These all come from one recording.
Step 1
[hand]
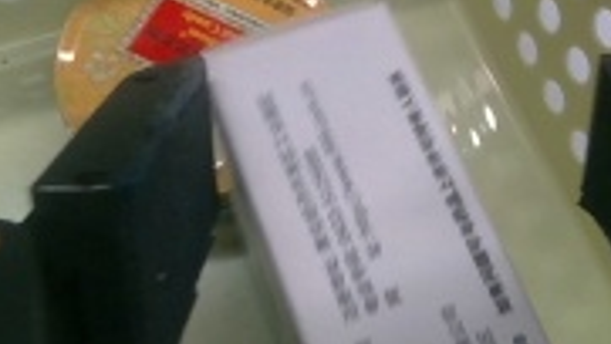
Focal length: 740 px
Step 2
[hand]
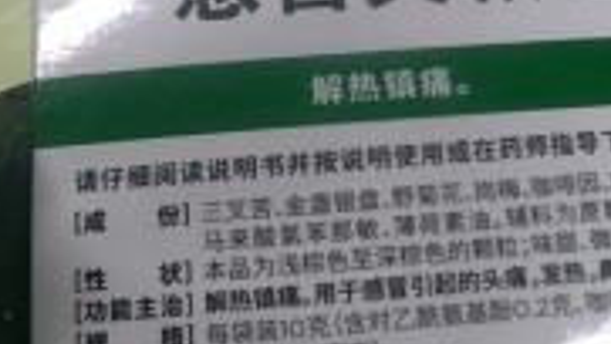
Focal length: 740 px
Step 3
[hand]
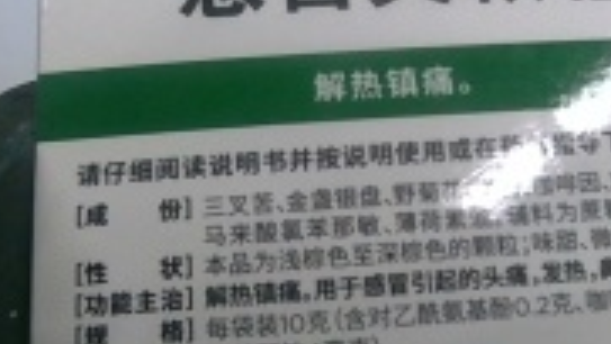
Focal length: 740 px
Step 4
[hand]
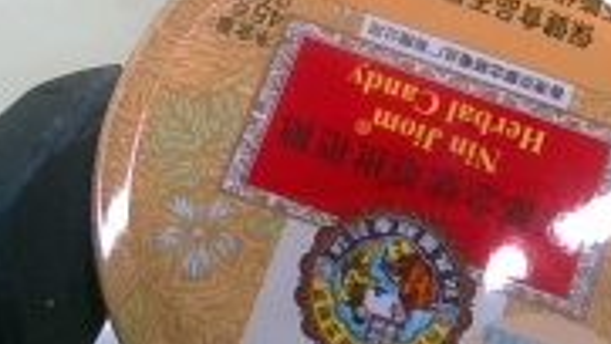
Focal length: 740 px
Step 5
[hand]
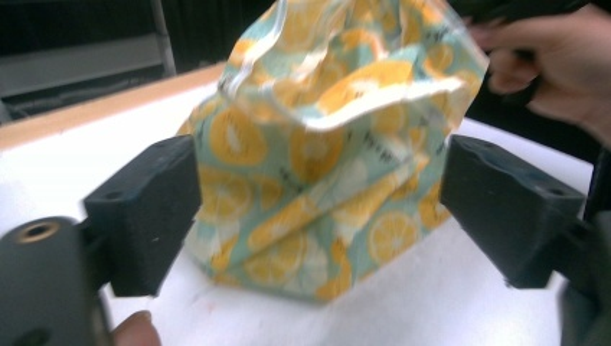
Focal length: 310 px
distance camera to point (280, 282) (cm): 21.2
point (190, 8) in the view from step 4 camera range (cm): 7.5
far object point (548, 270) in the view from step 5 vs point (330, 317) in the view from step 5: point (330, 317) in the view from step 5
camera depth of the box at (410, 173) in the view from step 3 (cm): 7.6
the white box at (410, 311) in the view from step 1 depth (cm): 8.3
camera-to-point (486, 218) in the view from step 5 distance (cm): 8.4
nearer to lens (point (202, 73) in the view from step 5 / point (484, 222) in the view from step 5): point (484, 222) in the view from step 5
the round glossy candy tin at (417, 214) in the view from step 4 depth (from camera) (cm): 7.0
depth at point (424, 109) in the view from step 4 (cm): 7.1
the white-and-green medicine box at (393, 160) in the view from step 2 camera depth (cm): 6.9
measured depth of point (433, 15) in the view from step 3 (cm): 8.0
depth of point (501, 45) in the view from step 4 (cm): 7.1
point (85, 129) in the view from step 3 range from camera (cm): 7.9
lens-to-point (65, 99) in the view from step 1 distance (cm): 17.6
